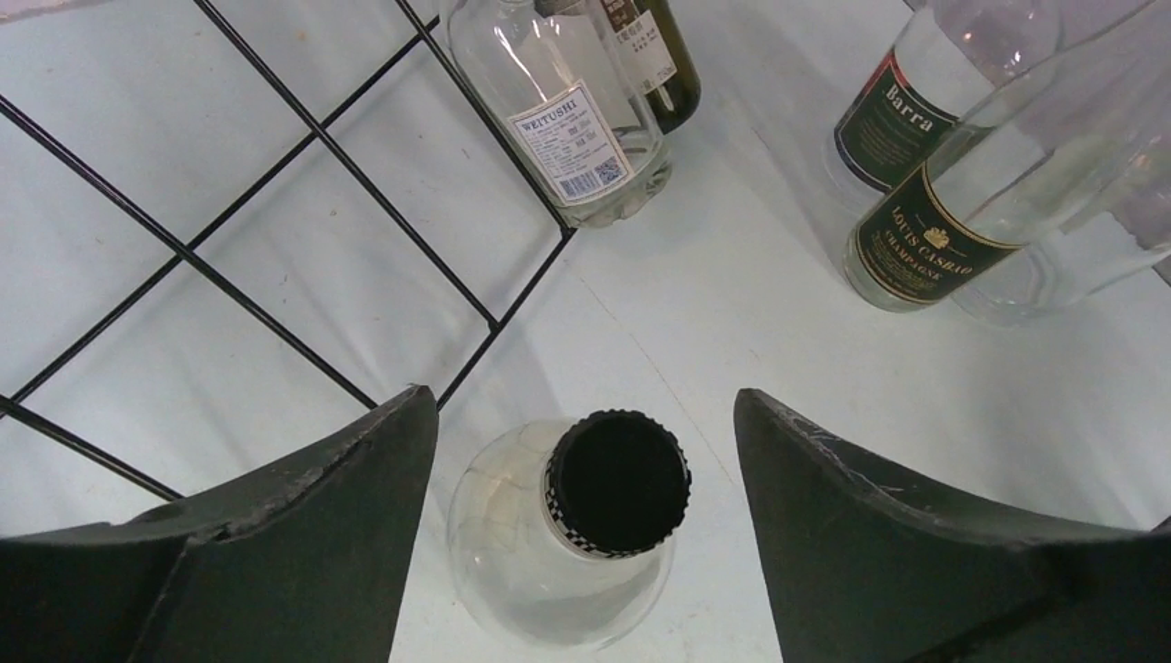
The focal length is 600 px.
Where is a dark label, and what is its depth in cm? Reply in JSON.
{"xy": [920, 254], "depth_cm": 37.8}
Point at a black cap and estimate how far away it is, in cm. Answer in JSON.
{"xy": [616, 473], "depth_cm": 11.5}
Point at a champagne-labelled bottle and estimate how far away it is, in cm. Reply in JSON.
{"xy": [1051, 137], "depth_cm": 29.1}
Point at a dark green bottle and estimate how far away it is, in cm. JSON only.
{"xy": [652, 47], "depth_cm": 39.2}
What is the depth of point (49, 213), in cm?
38.2
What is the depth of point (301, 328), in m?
0.376
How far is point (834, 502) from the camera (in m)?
0.090
